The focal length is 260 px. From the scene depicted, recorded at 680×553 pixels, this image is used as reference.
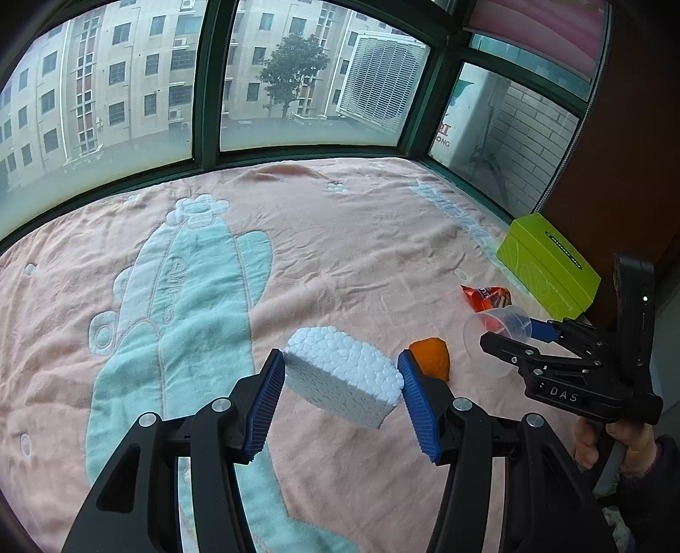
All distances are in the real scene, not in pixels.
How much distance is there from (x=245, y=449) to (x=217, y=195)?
0.411 meters

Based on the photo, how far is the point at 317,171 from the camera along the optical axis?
1.609 ft

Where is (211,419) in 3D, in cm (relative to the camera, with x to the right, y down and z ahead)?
(-3.8, 3.9, 6.4)

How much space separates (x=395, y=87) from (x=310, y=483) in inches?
33.19

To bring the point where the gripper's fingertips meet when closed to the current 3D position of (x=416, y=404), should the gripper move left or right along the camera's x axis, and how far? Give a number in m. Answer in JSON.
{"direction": "right", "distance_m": 0.028}

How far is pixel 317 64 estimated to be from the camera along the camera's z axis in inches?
16.34

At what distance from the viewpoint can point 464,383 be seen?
243 millimetres

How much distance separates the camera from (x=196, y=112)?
13.58 inches

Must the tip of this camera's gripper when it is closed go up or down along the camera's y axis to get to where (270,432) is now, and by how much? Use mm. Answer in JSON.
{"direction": "down", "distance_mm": 77}

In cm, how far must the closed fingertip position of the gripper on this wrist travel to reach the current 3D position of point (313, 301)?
14.6

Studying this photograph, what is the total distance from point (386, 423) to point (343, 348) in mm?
131

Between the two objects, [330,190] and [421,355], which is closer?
[421,355]

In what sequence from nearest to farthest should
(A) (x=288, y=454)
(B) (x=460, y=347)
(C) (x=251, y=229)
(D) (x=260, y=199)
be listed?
1. (A) (x=288, y=454)
2. (B) (x=460, y=347)
3. (C) (x=251, y=229)
4. (D) (x=260, y=199)

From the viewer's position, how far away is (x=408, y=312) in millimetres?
294

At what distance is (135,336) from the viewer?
0.196m

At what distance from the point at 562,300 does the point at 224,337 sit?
507mm

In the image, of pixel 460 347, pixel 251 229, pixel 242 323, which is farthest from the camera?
pixel 251 229

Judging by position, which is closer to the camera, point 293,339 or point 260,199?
point 293,339

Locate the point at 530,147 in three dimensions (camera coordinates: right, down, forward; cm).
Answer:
(87.6, -64.9, 82.6)

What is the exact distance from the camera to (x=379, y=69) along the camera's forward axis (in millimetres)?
494

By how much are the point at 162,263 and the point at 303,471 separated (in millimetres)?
270

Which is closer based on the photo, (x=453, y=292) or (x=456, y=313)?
(x=456, y=313)

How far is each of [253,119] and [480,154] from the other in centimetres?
95.8

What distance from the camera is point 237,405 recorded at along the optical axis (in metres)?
0.075

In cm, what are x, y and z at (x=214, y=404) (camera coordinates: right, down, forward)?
(-4.0, 3.7, 7.1)

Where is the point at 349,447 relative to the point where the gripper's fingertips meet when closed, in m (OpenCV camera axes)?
(0.008, 0.091, 0.052)

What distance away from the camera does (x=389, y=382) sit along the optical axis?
104 millimetres
